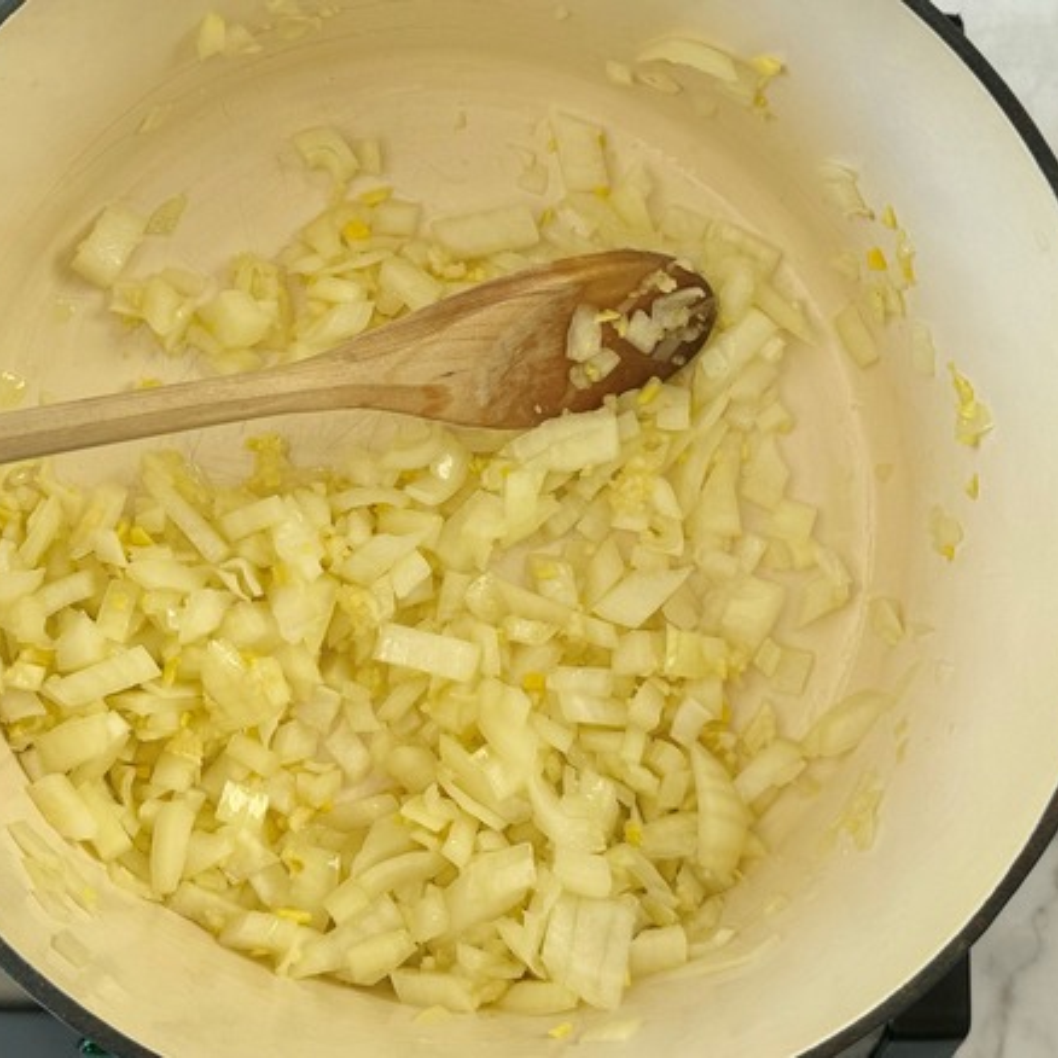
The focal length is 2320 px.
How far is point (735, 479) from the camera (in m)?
0.58
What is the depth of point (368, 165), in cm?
59.5
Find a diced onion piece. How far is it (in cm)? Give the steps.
Location: (102, 679)
Edge pixels: (49, 696), (158, 663)
Span in the image = √((158 − 49)² + (696 − 663)²) = 114 px
True span ≈ 2.6 cm
Distance = focal length × true span / span in the image = 2320 × 2.6 / 114 = 52.9 cm
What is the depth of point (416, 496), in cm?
56.1
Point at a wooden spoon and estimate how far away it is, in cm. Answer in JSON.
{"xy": [368, 373], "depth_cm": 52.8}
